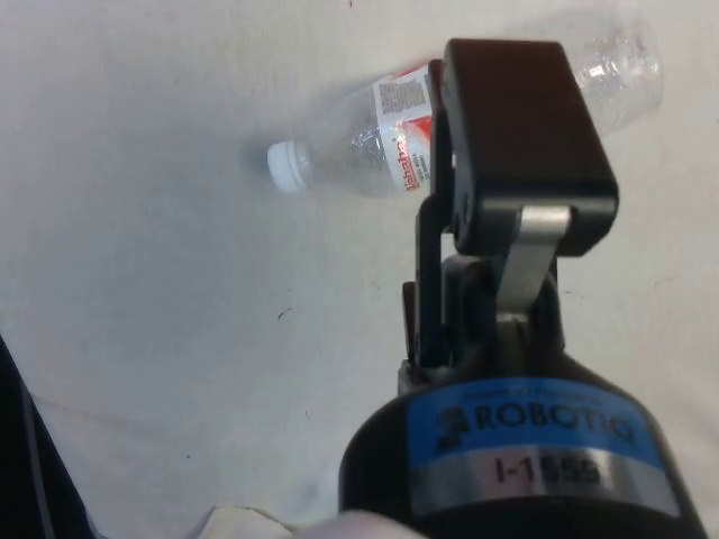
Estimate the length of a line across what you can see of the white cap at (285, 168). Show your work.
Real size ≈ 3.0 cm
Endpoints: (282, 142), (289, 192)
Size in the image = √((289 − 282)² + (192 − 142)²) = 50 px
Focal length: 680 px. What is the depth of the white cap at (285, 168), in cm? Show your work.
Distance from the camera = focal length × real size ÷ size in the image = 680 × 3.0 ÷ 50 = 40.8 cm
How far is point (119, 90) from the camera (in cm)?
42.5
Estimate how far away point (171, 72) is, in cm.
41.8
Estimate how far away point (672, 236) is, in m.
0.512
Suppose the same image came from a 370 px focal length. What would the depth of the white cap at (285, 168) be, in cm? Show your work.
Distance from the camera = focal length × real size ÷ size in the image = 370 × 3.0 ÷ 50 = 22.2 cm
